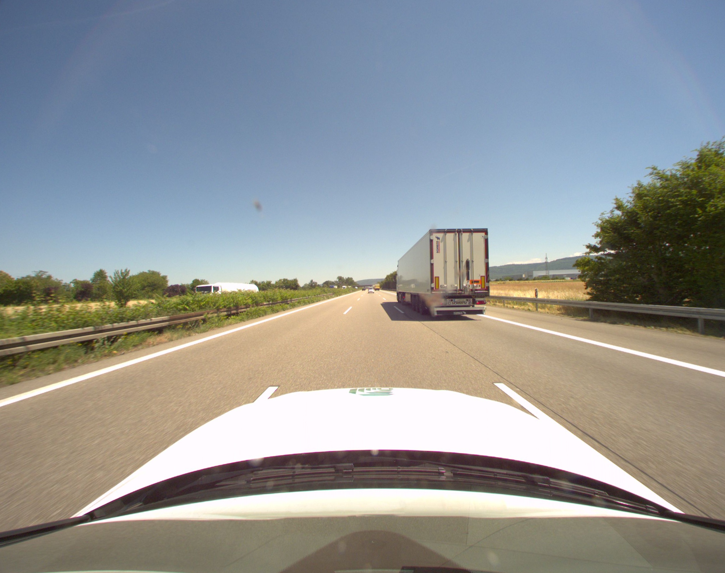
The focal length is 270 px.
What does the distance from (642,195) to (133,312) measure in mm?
19998

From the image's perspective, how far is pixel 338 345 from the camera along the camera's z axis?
23.7 ft

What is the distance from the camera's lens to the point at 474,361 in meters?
5.40

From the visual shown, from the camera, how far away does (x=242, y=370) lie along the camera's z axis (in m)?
5.15

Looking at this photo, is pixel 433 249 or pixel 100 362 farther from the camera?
pixel 433 249

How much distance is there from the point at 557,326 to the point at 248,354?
1022 centimetres

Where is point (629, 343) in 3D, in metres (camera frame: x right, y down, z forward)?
(6.56, 1.45, 6.79)

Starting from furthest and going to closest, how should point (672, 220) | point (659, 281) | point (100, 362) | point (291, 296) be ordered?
point (291, 296), point (659, 281), point (672, 220), point (100, 362)

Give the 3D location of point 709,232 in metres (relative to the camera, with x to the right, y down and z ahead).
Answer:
(11.98, -1.81, 9.49)

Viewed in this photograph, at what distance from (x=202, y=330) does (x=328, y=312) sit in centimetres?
797

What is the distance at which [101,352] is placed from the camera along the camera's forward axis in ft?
20.9

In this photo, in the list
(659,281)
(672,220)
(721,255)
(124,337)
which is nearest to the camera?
(124,337)

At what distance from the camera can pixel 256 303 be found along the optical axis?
15.9 m

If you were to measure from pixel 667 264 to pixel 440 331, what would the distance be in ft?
38.7

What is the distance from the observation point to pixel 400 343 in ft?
24.1

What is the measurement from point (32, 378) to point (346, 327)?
772 centimetres

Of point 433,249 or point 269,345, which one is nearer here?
point 269,345

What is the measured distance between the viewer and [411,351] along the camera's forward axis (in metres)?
6.29

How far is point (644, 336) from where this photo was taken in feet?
25.4

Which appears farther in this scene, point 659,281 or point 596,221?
point 596,221

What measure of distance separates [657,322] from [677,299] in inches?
68.6

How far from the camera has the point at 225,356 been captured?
6188mm

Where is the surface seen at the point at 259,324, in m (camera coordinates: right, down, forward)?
(-4.64, 1.70, 11.66)
